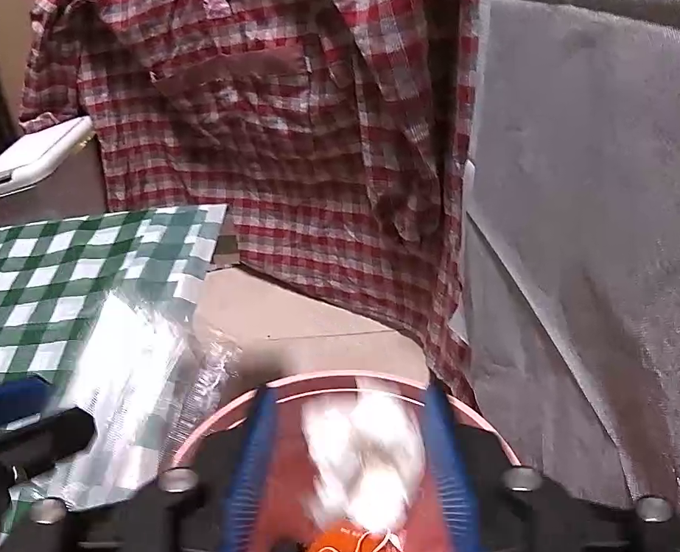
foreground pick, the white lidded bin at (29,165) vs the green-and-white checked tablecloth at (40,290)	the green-and-white checked tablecloth
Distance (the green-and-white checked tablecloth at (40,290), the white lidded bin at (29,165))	33.0 cm
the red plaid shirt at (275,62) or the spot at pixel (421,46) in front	the spot at pixel (421,46)
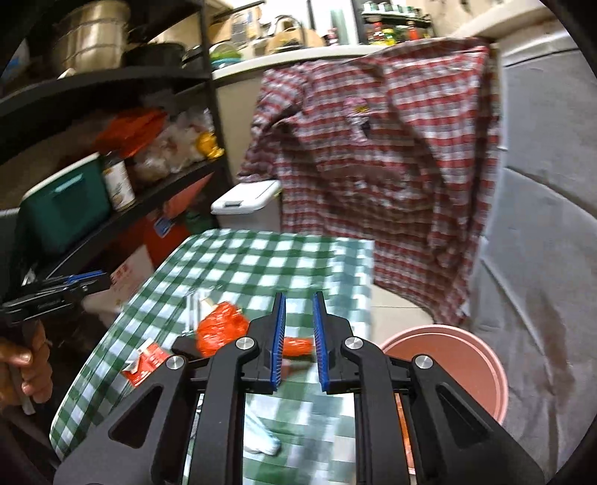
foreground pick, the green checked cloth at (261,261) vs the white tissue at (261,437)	the white tissue
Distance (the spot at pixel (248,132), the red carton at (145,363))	80.9 cm
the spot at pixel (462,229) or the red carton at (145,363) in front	the red carton at (145,363)
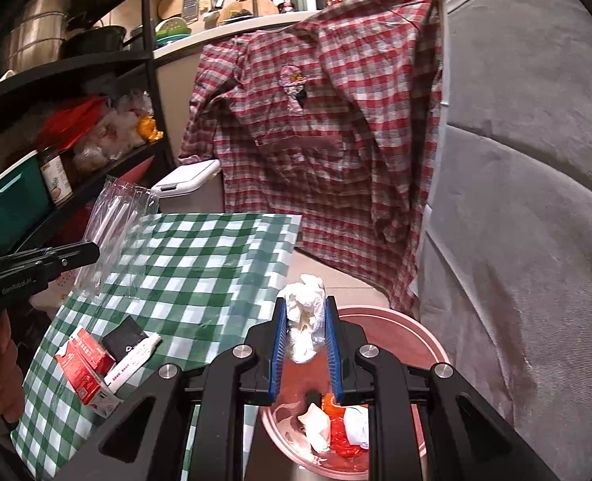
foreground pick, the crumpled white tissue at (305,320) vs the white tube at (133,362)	the crumpled white tissue
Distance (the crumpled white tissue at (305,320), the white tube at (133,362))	28.6 cm
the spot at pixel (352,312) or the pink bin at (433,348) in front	the pink bin at (433,348)
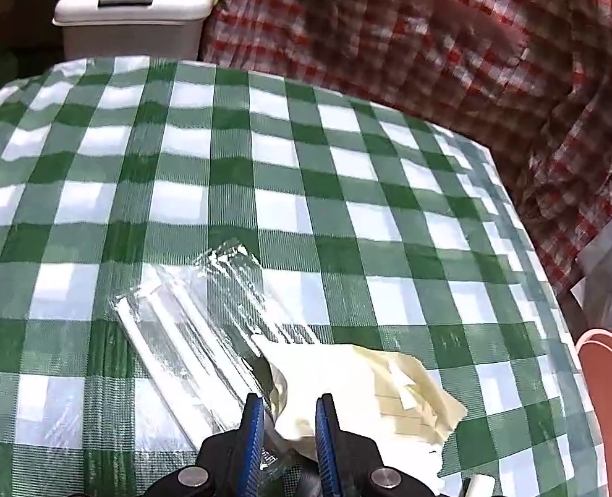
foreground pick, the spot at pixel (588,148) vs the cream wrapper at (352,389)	the cream wrapper at (352,389)
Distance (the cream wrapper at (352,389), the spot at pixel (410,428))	2.9 cm
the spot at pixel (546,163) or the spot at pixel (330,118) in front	the spot at pixel (330,118)
